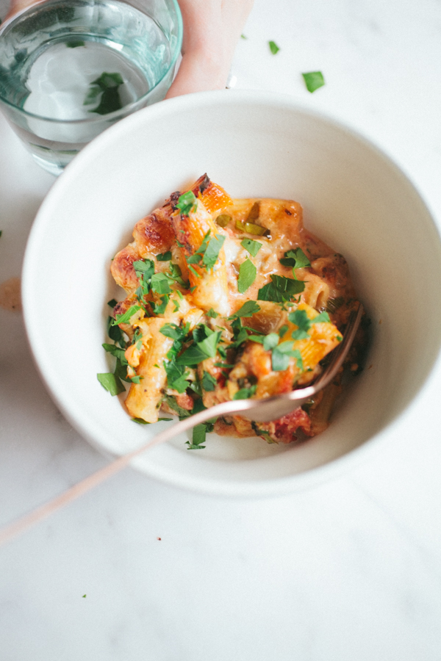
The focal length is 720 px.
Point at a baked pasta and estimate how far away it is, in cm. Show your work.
Position in the image: (228, 311)
Opposite edges: (125, 247), (341, 384)
Span in the image = sqrt((341 - 125)^2 + (384 - 247)^2) = 256 px
Real span ≈ 10.1 cm
Distance = focal length * real span / span in the image = 720 * 10.1 / 256 = 28.4 cm
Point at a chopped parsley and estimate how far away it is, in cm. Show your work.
Position in the image: (280, 289)
Opposite edges: (257, 294), (304, 283)
Span in the image = sqrt((304 - 257)^2 + (294 - 283)^2) = 48 px
Real span ≈ 2.0 cm
Distance = focal length * real span / span in the image = 720 * 2.0 / 48 = 30.0 cm
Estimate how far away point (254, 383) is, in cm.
26.0
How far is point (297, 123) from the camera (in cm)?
28.7
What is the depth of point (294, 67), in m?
0.378
